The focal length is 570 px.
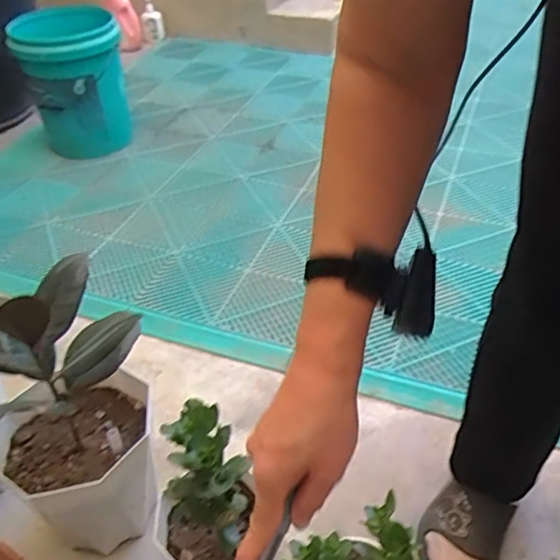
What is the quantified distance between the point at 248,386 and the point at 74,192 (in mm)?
868

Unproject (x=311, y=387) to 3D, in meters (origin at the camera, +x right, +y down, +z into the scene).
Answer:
(0.023, 0.079, 0.419)

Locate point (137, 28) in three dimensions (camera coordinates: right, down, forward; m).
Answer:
(-0.639, -1.128, 2.588)

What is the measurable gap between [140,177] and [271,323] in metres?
0.74

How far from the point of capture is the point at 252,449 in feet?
1.45

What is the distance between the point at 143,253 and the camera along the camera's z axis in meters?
1.46

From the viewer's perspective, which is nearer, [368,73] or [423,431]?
[368,73]

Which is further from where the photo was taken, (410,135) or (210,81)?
(210,81)

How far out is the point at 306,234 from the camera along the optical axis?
1.50m

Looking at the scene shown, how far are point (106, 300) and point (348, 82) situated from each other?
1.01 m

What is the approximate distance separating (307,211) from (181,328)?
0.55 meters

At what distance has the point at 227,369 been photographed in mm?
1179

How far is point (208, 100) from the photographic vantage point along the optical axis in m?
2.21

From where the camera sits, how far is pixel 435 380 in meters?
1.10

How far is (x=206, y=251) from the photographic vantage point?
1.46 m

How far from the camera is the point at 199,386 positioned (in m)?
1.15

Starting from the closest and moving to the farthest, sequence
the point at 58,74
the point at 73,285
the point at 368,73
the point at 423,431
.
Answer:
the point at 368,73 < the point at 73,285 < the point at 423,431 < the point at 58,74

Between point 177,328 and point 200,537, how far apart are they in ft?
1.77

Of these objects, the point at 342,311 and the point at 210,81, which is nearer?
the point at 342,311

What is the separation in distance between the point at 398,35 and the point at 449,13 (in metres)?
0.04

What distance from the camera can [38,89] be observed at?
1.62m

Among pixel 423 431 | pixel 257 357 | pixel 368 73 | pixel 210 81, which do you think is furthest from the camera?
pixel 210 81

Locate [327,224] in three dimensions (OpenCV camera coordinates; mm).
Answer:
(37, -43, 443)
